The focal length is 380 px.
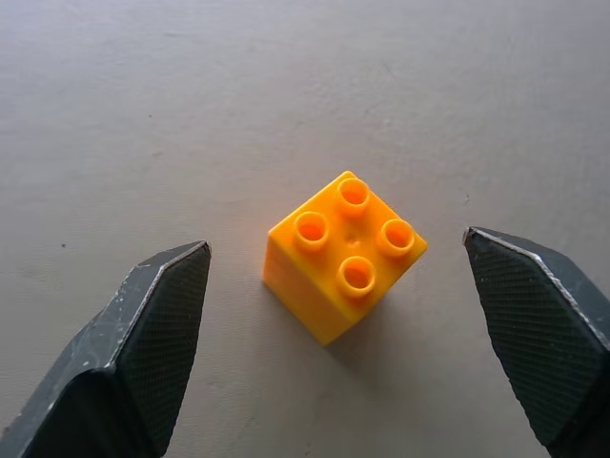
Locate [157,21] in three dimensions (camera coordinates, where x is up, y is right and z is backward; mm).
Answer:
(93, -66, -167)

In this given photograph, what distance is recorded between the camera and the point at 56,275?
0.383 feet

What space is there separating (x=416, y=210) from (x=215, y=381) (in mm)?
96

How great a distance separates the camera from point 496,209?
0.155 meters

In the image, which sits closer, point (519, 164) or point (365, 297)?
point (365, 297)

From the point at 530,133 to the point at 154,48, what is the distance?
172 millimetres

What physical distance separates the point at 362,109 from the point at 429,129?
0.031 meters

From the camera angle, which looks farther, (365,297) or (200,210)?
(200,210)

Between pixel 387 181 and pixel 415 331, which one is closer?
pixel 415 331

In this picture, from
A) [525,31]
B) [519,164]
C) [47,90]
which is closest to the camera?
[47,90]

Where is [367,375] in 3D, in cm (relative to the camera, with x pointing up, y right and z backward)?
(-4.7, 2.0, -12.0)

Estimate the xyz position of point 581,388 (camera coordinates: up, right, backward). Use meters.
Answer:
(-0.026, 0.045, -0.060)

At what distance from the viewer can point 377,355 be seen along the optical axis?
0.403ft

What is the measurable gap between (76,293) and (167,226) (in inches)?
1.35

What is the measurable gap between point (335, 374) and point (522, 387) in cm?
5.8

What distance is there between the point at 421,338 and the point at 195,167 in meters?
0.100

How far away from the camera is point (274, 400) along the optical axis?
115 millimetres

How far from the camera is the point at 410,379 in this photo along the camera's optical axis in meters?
0.120

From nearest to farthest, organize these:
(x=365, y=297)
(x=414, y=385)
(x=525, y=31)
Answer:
(x=365, y=297), (x=414, y=385), (x=525, y=31)

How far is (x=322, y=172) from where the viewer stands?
150 mm

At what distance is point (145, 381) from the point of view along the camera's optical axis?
0.064 metres

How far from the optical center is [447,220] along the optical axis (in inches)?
5.89

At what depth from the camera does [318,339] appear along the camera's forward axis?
0.398 feet
